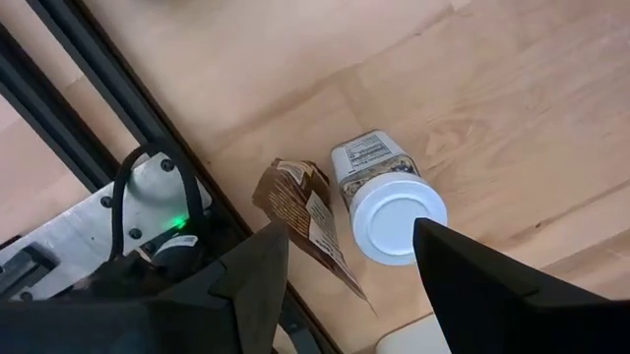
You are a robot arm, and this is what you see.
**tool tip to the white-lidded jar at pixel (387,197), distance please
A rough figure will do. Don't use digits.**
four centimetres

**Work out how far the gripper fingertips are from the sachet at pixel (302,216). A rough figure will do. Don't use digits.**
five centimetres

